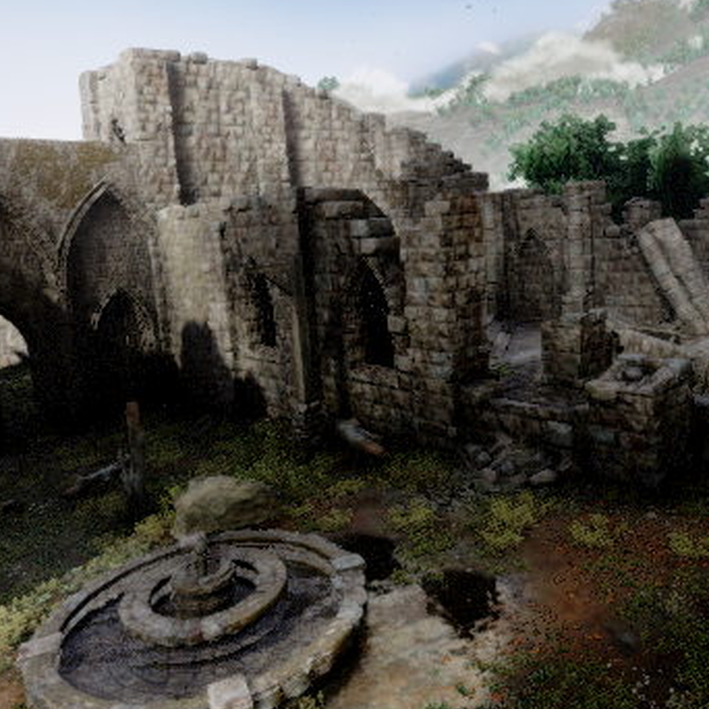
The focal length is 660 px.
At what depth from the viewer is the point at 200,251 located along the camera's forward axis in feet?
77.3

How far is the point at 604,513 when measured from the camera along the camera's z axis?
10.9m

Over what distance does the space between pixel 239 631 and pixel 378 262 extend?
994cm

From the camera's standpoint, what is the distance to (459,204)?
46.5 ft

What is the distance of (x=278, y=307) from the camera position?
2017 cm

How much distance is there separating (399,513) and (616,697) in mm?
5332

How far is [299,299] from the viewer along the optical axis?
631 inches

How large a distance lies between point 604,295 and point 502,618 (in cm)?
2124

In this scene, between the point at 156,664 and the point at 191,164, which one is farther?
the point at 191,164

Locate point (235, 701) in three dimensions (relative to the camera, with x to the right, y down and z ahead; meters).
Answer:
(-1.17, 3.48, 7.15)

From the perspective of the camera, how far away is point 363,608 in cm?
877

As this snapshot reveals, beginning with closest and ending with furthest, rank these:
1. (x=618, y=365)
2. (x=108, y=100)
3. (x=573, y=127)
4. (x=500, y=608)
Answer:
1. (x=500, y=608)
2. (x=618, y=365)
3. (x=108, y=100)
4. (x=573, y=127)

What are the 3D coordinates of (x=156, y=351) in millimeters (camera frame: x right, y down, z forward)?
(-7579, -255, 26524)

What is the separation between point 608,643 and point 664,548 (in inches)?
93.9

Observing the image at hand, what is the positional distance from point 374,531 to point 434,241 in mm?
6244

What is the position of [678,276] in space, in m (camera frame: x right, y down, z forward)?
(12.37, -3.02, 24.14)

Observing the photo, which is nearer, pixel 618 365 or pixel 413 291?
pixel 618 365

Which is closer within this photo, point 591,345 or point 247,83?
point 591,345

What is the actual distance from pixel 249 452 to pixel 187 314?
952cm

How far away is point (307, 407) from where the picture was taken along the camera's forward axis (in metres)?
16.4

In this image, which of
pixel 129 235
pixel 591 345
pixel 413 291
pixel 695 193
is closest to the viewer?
pixel 413 291

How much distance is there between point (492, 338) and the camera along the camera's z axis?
2473 cm

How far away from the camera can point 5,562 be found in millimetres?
12747
